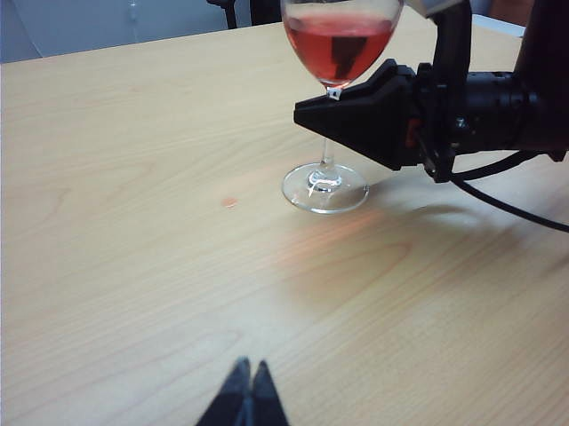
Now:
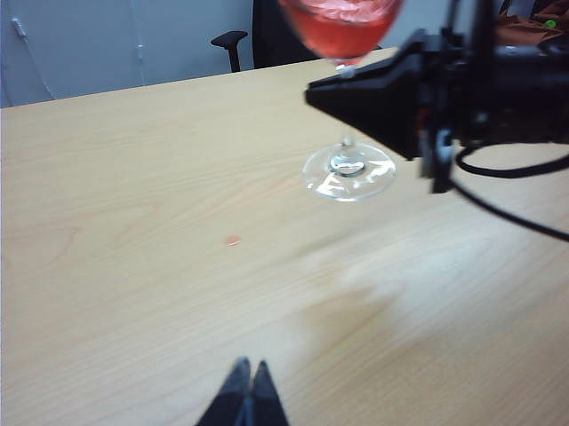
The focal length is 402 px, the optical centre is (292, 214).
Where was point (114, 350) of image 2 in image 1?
[106, 312]
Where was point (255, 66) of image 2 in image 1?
[253, 22]
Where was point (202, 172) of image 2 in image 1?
[197, 132]
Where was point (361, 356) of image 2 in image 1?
[362, 319]
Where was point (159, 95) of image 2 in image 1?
[152, 53]
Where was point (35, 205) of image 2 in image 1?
[22, 165]
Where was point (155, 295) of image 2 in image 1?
[148, 257]
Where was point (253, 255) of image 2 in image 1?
[251, 217]
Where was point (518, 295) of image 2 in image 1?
[526, 259]
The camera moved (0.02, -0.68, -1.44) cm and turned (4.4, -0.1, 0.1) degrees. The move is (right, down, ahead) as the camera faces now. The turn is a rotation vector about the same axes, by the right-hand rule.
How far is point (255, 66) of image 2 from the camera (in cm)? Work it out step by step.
Same point in image 1: (253, 22)
Lens distortion: small
Without the rotation = (253, 22) rotated by (-4.4, 0.1, -0.1) degrees = (255, 59)
Disparity in y = 59 - 66 = -7 px, too small to triangulate
Depth by eye ≈ 193.7 cm
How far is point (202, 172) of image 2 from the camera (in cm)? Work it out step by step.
Same point in image 1: (197, 132)
Lens distortion: small
Without the rotation = (197, 132) rotated by (-4.4, 0.1, -0.1) degrees = (199, 164)
Disparity in y = 164 - 172 = -8 px, too small to triangulate
Depth by eye ≈ 45.2 cm
